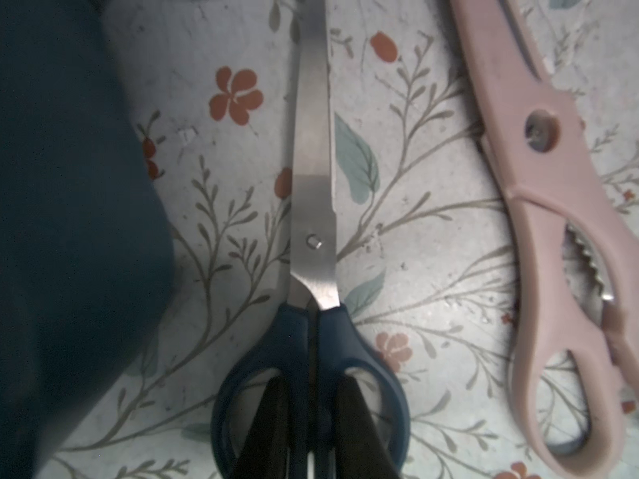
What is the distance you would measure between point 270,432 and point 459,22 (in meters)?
0.117

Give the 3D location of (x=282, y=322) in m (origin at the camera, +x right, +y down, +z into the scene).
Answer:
(-0.012, 0.024, 0.083)

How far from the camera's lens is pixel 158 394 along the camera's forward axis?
0.311 feet

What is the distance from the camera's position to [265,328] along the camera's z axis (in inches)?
3.69

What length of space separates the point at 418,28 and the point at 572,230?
3.02 inches

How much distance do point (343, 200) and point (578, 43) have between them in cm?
8.5

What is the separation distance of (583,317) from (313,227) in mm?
95

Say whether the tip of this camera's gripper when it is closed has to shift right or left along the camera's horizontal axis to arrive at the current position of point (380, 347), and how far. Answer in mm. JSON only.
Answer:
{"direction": "right", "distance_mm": 26}

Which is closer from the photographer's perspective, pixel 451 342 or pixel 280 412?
pixel 280 412

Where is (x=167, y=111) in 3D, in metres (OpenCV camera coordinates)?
(-0.048, -0.037, 0.082)

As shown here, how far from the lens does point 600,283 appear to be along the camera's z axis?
9.1 centimetres

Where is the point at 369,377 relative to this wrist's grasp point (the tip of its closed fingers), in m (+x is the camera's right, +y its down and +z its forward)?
(0.022, -0.003, 0.003)

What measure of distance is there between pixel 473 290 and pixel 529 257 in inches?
0.76

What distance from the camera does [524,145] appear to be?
8.2cm

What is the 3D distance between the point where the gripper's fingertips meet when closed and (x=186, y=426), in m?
0.048

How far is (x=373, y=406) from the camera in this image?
100 mm

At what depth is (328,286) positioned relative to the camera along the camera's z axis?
0.279 ft

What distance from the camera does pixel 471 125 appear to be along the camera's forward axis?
8.8 centimetres

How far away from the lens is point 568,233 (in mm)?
95

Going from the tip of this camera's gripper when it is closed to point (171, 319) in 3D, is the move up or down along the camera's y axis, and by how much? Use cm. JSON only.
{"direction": "up", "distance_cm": 2.4}

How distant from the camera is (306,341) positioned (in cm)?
8.4

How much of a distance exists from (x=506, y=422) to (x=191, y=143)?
14.6 cm

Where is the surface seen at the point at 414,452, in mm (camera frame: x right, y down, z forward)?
(36, 76, 104)
